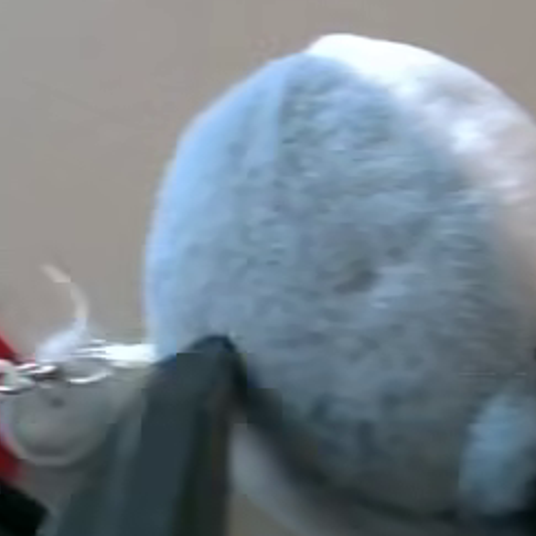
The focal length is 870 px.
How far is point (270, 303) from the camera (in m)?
0.12
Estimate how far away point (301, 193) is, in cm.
11.9
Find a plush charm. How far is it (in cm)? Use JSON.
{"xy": [373, 219], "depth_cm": 11.4}
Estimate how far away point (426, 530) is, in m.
0.12
